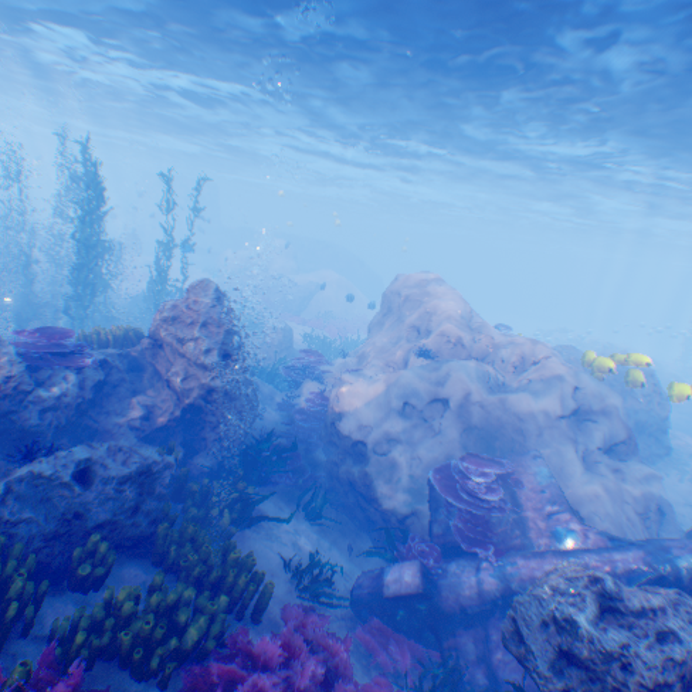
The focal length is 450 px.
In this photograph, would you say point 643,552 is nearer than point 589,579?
No

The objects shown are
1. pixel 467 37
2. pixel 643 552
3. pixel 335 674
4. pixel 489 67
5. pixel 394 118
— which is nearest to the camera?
pixel 335 674

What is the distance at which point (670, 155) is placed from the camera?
20.3m

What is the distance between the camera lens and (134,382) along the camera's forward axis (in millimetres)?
10690

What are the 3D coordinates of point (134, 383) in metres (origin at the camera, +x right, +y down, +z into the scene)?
(-5.00, 0.86, 10.70)

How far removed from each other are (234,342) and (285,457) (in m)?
3.23

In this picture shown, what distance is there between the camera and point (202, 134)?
3390 cm

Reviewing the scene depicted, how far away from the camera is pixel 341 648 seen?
6727 mm

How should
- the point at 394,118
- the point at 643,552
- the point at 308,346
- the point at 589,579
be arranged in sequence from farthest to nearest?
1. the point at 308,346
2. the point at 394,118
3. the point at 643,552
4. the point at 589,579

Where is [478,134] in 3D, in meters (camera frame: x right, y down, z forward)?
(6.56, -10.53, 22.00)

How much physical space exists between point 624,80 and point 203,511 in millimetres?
16990

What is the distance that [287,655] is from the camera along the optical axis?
6102mm

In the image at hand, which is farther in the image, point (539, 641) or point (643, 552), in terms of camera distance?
point (643, 552)

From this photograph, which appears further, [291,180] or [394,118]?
[291,180]

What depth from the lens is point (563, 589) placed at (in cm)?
609

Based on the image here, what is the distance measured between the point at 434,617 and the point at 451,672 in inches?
43.4

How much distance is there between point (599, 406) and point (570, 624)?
711 cm

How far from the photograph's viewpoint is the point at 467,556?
882 cm

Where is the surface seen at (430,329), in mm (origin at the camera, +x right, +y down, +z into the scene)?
(2890, -598, 15581)

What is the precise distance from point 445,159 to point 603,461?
23.0 meters

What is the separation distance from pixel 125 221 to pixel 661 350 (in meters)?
70.8

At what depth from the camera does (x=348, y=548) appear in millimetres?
11199

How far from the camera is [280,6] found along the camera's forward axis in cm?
1295
